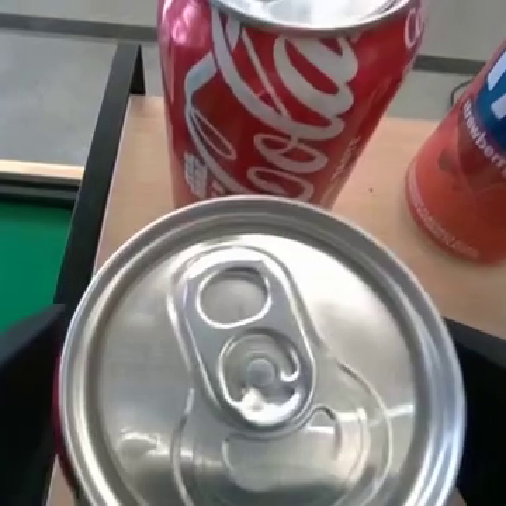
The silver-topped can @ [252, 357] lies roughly 0.034 m from the fingertips.
